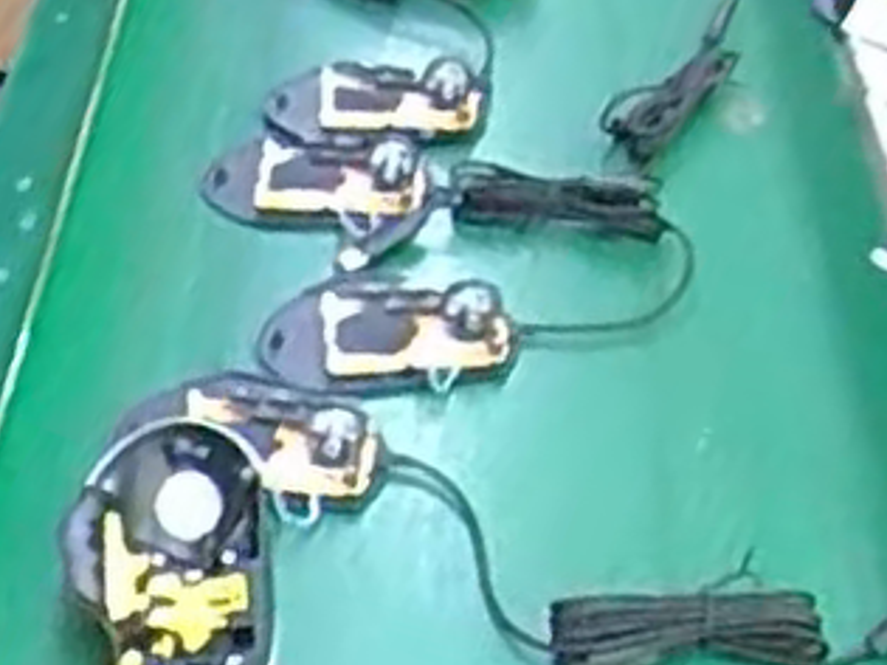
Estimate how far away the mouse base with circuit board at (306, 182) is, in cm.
84.4
